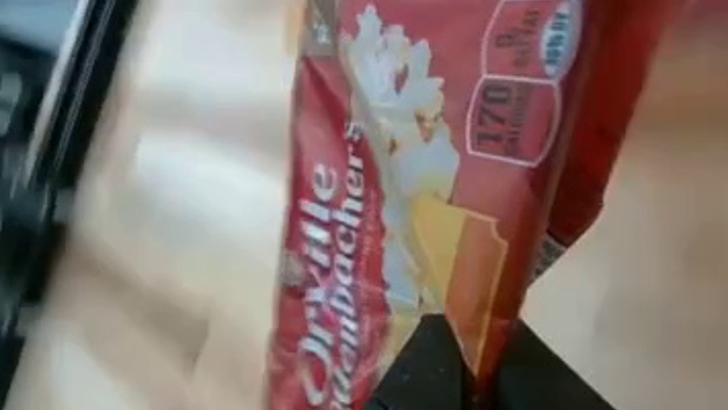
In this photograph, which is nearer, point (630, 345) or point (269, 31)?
point (630, 345)

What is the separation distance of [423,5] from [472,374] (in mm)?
65

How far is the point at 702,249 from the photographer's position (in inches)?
7.86

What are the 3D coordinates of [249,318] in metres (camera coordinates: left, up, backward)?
(0.063, -0.063, -0.368)

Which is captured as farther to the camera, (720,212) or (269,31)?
(269,31)

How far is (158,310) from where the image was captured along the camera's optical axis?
450 mm

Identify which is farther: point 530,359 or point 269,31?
point 269,31

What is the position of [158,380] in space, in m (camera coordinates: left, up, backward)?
(0.131, -0.113, -0.425)

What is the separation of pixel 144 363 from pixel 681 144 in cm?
36.4

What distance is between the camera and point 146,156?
21.16 inches

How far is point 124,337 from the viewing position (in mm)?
479

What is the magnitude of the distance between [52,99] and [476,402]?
652 millimetres

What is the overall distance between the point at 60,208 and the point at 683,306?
589 millimetres

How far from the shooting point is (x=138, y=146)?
55.4cm

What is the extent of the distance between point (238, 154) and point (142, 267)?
129 millimetres

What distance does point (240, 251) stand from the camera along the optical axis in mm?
390

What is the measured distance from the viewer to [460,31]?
0.349 feet

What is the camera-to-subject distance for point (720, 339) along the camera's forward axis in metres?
0.188

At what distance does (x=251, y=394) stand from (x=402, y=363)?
28.2 cm

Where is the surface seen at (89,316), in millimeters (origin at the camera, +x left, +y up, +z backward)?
(221, -90, -536)

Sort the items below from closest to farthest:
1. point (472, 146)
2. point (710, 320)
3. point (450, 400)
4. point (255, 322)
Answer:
point (450, 400) < point (472, 146) < point (710, 320) < point (255, 322)

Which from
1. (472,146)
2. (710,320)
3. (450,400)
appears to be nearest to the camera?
(450,400)

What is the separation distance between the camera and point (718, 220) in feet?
0.650
